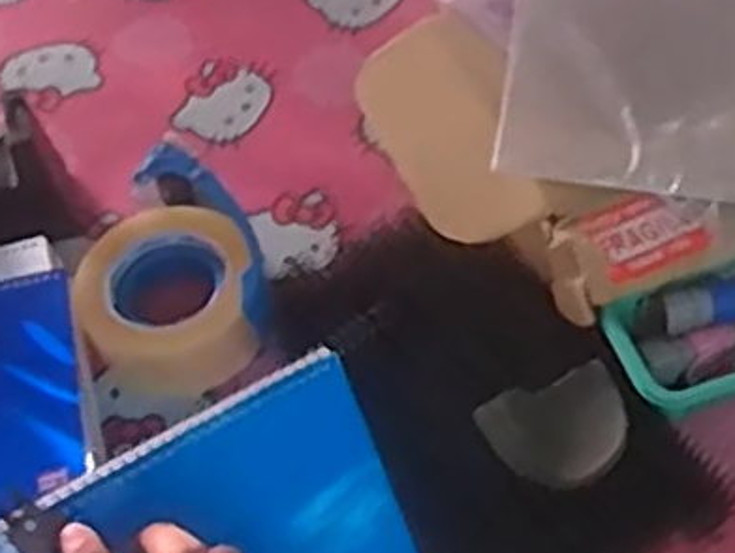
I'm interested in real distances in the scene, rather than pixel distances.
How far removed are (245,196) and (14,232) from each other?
0.518 feet

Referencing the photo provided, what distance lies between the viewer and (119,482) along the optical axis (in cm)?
51.3

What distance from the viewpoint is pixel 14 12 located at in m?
0.99

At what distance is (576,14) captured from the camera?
78.8 cm

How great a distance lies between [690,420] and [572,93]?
220 millimetres

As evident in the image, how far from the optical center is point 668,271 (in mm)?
701

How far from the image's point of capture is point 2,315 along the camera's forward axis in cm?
72.1

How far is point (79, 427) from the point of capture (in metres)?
0.68

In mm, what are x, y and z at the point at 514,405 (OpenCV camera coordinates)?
(82, 72, 649)

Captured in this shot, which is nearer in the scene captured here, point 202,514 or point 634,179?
point 202,514

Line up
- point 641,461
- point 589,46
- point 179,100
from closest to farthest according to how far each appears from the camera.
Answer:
point 641,461, point 589,46, point 179,100

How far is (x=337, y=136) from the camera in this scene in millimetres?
865

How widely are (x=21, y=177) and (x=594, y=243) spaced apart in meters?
0.38

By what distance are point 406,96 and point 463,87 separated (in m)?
0.04

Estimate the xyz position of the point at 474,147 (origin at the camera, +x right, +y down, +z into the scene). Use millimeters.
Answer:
(68, -80, 732)

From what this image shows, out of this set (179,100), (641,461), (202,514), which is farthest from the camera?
(179,100)

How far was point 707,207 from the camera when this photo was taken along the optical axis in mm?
695

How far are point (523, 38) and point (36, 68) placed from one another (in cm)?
39.4

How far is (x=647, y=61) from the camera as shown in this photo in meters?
0.75

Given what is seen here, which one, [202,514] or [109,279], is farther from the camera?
[109,279]

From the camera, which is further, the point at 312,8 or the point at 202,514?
the point at 312,8

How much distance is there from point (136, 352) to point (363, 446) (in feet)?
0.71

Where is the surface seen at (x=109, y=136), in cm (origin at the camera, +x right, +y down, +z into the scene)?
(-19.3, -10.5, 89.3)
